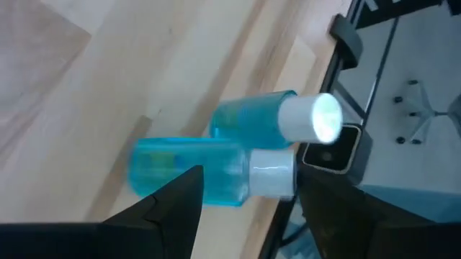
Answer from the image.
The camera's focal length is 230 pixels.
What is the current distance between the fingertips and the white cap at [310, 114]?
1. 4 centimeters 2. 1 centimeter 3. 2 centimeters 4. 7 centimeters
1
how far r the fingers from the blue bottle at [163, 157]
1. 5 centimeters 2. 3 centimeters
1
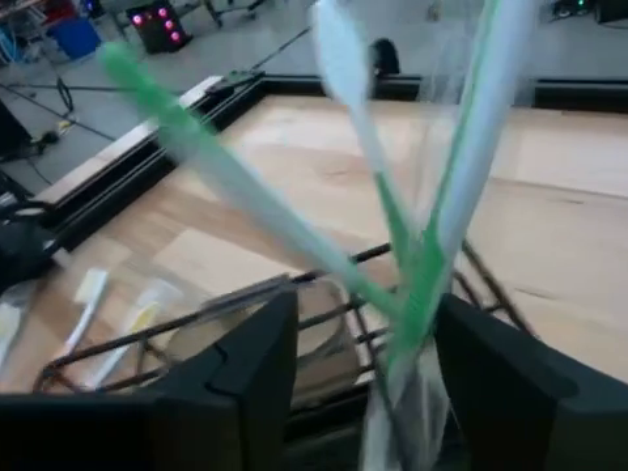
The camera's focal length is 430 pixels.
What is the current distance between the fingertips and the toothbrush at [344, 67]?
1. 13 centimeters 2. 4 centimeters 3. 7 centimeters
3
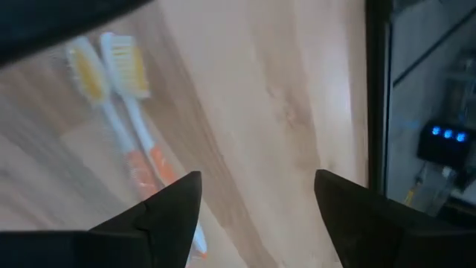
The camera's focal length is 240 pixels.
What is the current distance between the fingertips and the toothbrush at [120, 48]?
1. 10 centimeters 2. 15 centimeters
1
